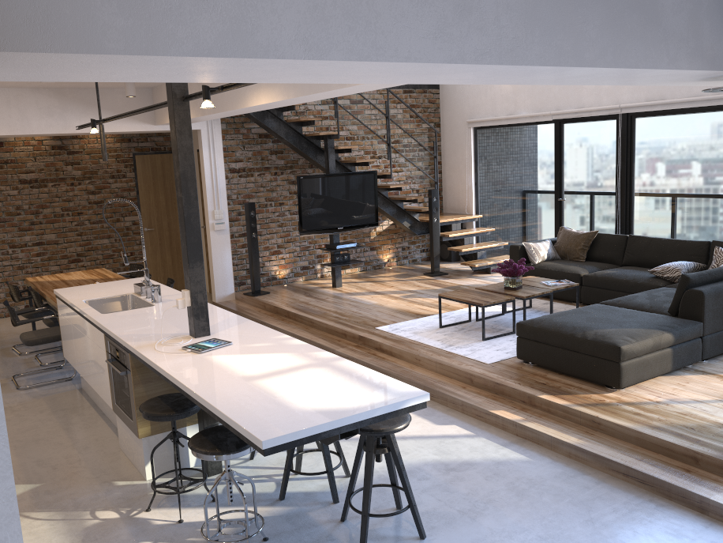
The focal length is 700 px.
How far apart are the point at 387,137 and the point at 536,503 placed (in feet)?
20.5

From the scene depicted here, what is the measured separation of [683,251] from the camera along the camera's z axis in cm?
733

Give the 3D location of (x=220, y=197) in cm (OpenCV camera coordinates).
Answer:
(-185, -96, 915)

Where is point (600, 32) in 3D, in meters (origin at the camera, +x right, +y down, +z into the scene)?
(0.95, -0.95, 2.80)

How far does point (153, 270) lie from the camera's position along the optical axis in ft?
34.5

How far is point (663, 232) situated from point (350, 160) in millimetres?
3936

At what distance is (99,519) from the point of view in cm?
394

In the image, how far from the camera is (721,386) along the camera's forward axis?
197 inches

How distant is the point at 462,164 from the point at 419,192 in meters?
0.79

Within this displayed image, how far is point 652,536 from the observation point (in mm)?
3529

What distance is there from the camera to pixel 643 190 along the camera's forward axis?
8303 mm

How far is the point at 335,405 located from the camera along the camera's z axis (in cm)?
301

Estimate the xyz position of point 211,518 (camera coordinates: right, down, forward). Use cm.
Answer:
(-77, 127, 358)

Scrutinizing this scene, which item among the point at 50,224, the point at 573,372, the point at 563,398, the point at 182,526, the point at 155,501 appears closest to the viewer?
the point at 182,526

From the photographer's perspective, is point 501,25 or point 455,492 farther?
point 455,492

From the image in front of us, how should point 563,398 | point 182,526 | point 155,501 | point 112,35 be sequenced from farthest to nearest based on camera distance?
point 563,398
point 155,501
point 182,526
point 112,35

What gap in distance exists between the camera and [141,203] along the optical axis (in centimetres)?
1031

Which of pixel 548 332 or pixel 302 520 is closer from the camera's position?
pixel 302 520

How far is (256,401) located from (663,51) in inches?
91.7

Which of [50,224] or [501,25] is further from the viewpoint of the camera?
[50,224]

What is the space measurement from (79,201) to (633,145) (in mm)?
7369

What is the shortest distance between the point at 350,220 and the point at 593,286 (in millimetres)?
3221

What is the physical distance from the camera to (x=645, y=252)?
7.69 m
